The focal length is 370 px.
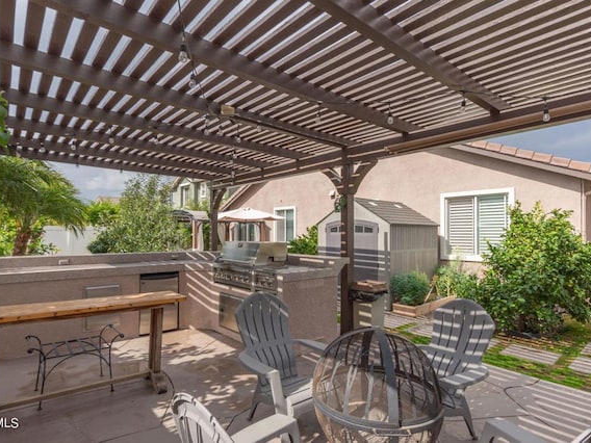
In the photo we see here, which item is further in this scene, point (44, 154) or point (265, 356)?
point (44, 154)

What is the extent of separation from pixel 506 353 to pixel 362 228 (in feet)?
14.1

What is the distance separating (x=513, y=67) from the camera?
3.27 meters

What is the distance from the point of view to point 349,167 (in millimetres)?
6111

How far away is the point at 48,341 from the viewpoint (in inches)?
204

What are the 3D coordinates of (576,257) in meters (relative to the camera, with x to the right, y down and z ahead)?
(4.58, 0.58, 5.84)

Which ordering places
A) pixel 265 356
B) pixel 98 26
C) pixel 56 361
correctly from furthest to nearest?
1. pixel 56 361
2. pixel 265 356
3. pixel 98 26

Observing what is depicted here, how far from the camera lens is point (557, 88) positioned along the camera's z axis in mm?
3636

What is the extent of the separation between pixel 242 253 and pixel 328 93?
294 centimetres

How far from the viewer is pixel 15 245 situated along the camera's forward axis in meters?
7.03

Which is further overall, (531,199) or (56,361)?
(531,199)

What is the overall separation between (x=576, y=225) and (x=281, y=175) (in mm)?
6317

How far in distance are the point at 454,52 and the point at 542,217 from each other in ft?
15.9

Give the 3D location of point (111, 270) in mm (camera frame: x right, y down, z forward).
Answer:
(-2789, 753, 5693)

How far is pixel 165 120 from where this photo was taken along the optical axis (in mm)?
5090

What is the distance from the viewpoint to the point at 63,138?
19.7ft

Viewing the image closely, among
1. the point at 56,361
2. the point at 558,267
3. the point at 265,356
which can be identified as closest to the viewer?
the point at 265,356

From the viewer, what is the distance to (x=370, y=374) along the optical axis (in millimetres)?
2359

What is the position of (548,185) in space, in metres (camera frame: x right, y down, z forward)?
(5.53, -0.78, 7.86)

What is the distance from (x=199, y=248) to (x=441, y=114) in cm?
1175

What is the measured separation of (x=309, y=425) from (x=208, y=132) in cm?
416

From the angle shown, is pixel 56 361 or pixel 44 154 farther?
pixel 44 154

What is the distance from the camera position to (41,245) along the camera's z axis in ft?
29.6
